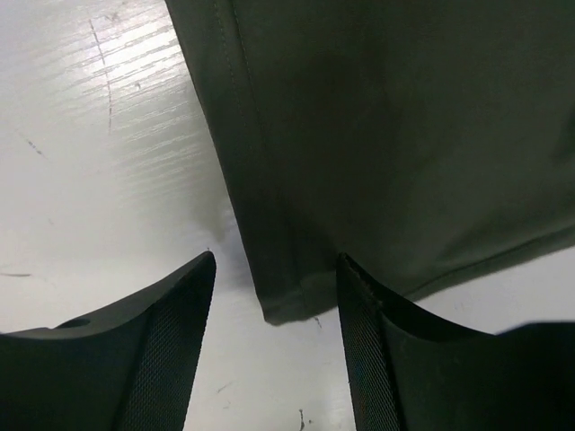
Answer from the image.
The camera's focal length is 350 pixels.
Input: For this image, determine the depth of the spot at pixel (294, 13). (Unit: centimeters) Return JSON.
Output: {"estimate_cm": 11.1}
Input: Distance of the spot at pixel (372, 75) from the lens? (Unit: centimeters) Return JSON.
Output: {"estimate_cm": 12.2}
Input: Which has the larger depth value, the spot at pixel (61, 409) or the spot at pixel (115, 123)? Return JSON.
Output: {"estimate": "spot at pixel (115, 123)"}
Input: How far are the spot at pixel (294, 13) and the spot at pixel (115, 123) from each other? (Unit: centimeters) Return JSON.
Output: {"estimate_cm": 7.4}
